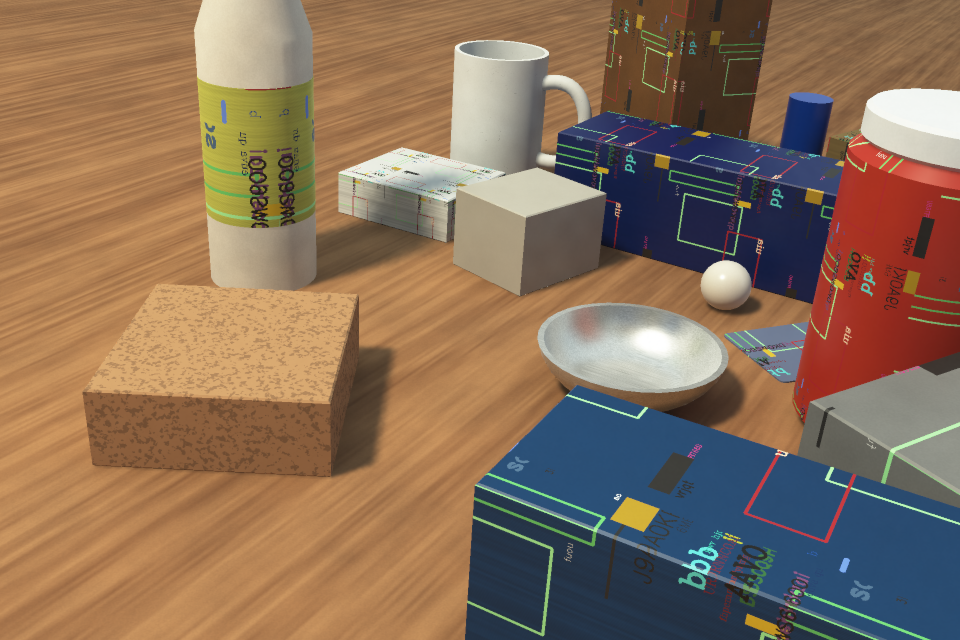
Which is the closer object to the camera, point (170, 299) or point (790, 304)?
point (170, 299)

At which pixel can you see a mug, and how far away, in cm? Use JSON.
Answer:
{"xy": [505, 105], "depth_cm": 69.8}

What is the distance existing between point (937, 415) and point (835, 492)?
0.065 m

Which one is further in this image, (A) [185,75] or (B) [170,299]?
(A) [185,75]

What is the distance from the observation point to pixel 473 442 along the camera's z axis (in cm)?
44.6

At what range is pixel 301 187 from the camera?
0.551 metres

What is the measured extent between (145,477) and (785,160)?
0.413 meters

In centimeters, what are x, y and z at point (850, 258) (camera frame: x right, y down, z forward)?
(15.4, -2.5, 42.3)

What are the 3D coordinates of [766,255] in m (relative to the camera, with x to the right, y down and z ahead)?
(0.168, -0.038, 0.599)

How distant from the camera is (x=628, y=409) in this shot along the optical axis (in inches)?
13.39

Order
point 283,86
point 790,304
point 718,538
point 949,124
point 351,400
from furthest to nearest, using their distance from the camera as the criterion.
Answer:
1. point 790,304
2. point 283,86
3. point 351,400
4. point 949,124
5. point 718,538

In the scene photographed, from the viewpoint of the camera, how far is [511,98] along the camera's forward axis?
2.287ft

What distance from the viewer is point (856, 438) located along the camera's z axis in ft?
1.097

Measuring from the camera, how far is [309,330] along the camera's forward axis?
1.488 ft

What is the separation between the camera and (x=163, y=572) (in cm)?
36.1

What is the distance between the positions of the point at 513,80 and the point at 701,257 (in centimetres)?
18.1

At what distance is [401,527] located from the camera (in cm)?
39.1

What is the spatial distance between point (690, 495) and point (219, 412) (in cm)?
19.5
